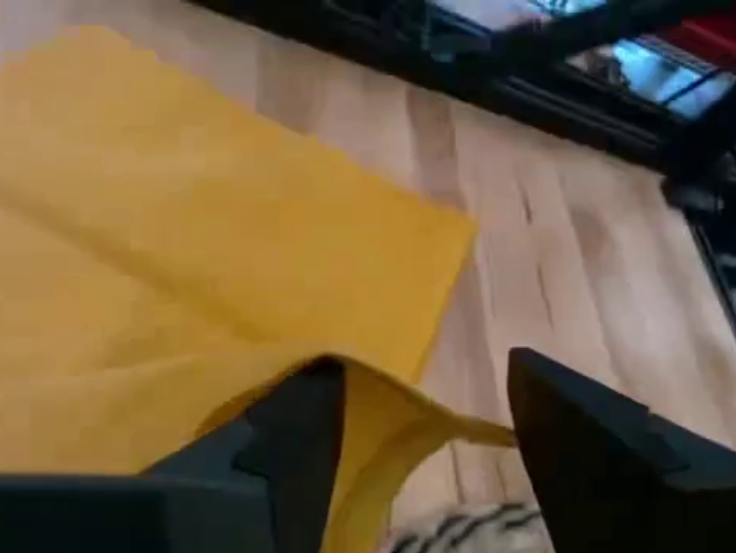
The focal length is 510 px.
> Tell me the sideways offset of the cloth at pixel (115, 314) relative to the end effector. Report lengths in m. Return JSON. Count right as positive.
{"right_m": -0.113}
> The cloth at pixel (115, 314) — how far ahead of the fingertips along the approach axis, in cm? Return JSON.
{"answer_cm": 8.1}
